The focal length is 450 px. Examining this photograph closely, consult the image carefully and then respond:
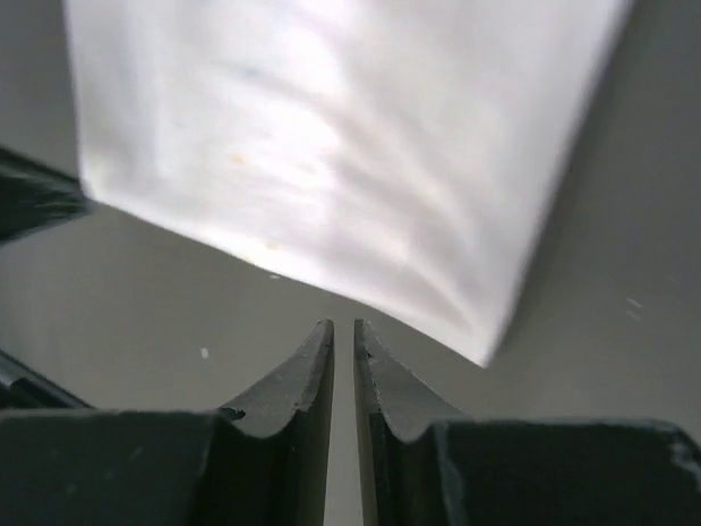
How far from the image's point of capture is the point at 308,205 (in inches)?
8.30

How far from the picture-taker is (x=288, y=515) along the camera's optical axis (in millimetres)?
65

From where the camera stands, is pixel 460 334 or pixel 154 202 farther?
pixel 154 202

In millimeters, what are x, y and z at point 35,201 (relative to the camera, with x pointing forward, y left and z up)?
(197, 140, 27)

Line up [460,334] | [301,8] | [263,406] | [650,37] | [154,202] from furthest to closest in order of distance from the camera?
[154,202] > [460,334] > [301,8] > [650,37] > [263,406]

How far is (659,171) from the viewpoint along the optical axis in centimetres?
15.0

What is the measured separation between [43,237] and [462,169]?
0.32m

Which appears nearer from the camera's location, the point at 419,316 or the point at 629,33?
the point at 629,33

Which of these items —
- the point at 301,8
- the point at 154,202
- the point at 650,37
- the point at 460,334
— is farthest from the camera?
the point at 154,202

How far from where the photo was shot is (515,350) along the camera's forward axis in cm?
19.5

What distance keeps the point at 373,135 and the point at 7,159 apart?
0.529 feet

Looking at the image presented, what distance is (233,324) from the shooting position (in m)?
0.27

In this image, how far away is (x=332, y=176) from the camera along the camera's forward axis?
200mm

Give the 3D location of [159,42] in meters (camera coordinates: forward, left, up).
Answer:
(0.220, 0.095, 0.110)

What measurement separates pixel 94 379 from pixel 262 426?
1.227 feet

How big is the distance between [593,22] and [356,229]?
0.385 feet

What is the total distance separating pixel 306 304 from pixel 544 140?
0.14 metres

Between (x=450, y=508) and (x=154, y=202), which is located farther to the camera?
(x=154, y=202)

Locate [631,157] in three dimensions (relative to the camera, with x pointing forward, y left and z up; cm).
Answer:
(15.2, -9.8, 3.7)

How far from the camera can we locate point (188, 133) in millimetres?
232

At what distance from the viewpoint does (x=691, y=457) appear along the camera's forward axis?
3.3 cm

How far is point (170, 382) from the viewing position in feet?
1.06

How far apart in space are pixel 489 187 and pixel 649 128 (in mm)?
56
